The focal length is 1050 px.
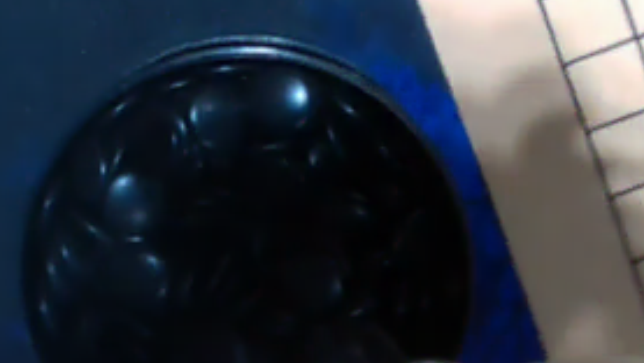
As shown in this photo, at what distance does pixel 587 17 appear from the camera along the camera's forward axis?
34.4 centimetres

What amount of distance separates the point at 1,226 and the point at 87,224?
59mm

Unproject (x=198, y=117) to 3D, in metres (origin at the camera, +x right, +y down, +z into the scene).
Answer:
(-0.035, -0.018, 0.299)

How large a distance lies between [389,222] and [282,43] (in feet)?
0.233

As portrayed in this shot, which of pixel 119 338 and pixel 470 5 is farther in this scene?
pixel 470 5

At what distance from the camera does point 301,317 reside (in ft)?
1.029

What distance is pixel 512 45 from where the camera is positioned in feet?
1.128

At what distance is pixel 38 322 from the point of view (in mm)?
300

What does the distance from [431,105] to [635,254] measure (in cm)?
8.2

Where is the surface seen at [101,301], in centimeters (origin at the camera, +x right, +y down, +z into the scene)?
(-6.4, 3.5, 30.4)

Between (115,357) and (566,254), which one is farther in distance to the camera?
(566,254)

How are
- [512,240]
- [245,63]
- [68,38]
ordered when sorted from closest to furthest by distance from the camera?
[245,63]
[68,38]
[512,240]

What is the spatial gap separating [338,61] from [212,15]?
1.69 inches

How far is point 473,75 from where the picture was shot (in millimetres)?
345

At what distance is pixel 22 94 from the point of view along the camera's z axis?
33.3cm

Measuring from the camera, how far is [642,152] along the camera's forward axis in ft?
1.164

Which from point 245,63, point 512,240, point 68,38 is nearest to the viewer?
point 245,63

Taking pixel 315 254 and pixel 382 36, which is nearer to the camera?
pixel 315 254

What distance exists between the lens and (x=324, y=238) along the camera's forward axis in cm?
30.9

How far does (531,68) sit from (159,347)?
0.146 metres

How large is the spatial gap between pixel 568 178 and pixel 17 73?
18.1 centimetres

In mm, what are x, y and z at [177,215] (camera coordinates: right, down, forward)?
(-42, 10, 306)

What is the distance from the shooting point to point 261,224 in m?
0.309
